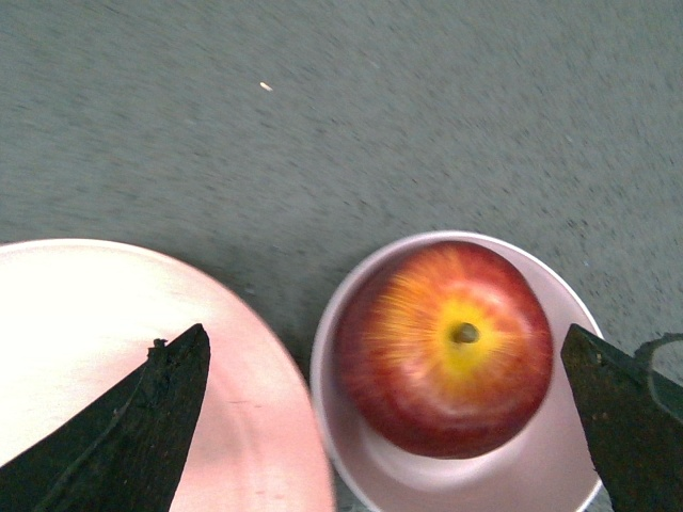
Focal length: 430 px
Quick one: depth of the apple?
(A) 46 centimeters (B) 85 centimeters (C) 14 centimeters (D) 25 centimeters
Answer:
C
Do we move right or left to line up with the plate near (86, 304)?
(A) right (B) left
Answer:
B
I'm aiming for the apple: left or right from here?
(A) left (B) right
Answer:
B
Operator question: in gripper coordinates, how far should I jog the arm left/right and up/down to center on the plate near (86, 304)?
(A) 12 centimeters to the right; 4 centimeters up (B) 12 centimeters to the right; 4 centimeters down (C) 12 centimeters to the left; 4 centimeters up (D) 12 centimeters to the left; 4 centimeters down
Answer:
D
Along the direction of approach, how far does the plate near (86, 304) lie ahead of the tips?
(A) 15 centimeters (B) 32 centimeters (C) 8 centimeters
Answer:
C
